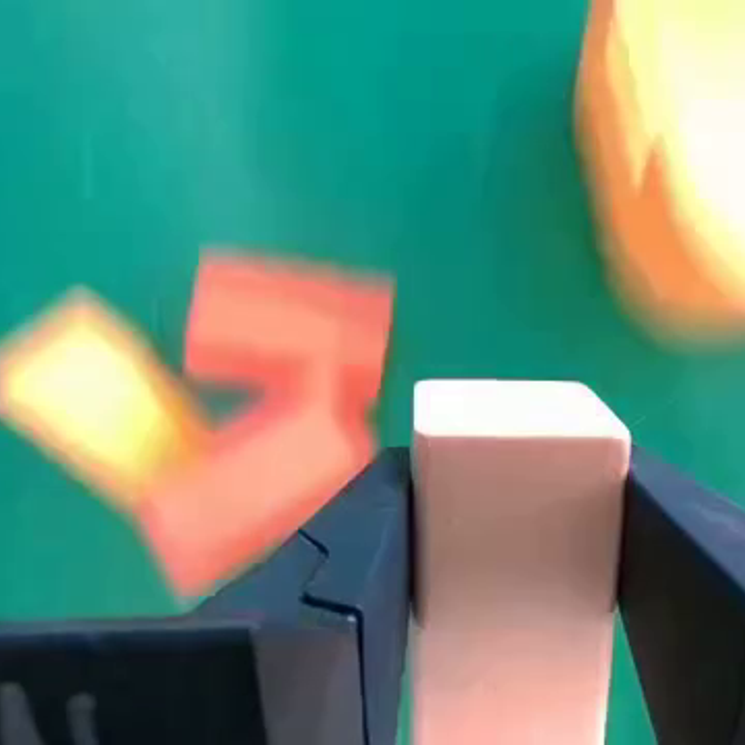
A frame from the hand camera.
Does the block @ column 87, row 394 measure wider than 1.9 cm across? yes
